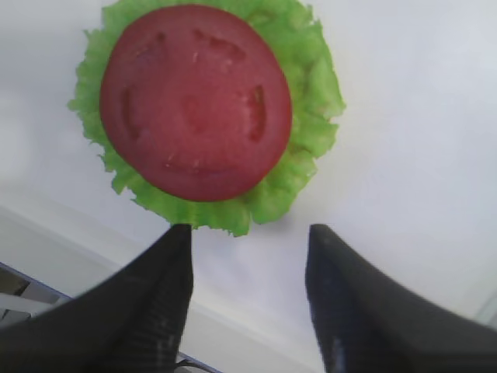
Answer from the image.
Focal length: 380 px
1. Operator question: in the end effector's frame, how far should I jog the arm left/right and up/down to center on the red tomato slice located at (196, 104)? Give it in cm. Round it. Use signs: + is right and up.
-2, 4
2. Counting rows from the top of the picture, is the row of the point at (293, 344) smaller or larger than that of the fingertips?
larger
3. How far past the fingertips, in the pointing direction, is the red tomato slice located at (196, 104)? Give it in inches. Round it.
2
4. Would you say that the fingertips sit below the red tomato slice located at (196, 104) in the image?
yes
